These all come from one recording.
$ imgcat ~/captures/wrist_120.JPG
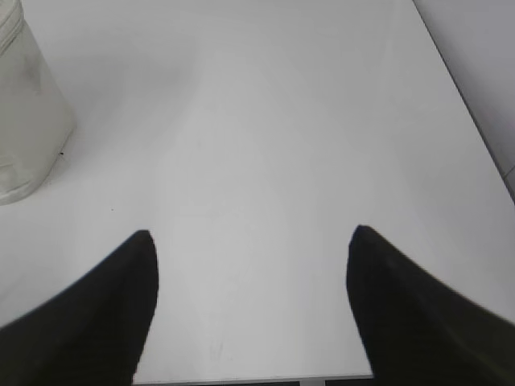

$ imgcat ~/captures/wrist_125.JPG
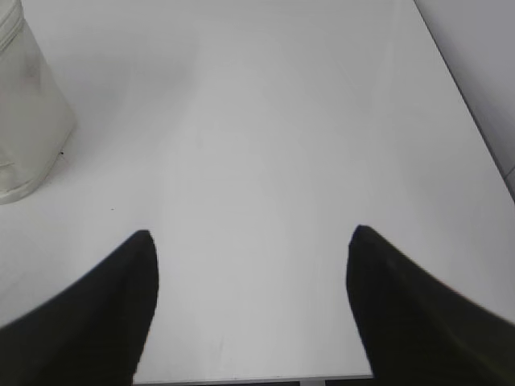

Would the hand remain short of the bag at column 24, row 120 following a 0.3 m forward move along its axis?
no
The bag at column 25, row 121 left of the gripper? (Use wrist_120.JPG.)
yes
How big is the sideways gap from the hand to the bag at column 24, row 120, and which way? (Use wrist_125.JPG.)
Best guess: 0.182 m left.
